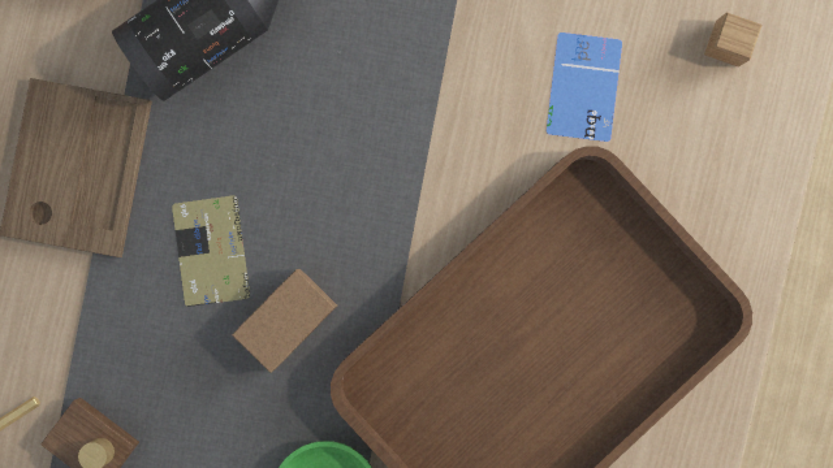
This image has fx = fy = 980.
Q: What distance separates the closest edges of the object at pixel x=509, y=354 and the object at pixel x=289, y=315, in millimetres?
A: 34
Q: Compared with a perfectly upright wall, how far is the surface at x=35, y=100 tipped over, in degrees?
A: 90
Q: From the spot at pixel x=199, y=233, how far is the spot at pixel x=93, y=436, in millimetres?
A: 184
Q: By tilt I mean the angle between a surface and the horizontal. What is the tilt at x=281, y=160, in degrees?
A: 0
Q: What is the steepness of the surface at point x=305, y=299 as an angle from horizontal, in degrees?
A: 0
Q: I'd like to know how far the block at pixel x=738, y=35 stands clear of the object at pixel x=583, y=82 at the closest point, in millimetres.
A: 68
